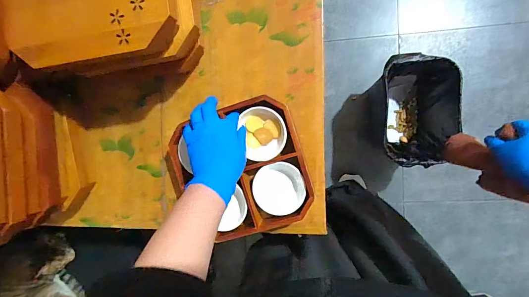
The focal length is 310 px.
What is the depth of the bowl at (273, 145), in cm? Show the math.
Edges: (262, 106), (262, 161)
Physical span ≈ 9.2 cm
Apparent span = 161 − 106 = 55 px
Depth = focal length × physical span ÷ apparent span = 310 × 9.2 ÷ 55 = 51.9 cm
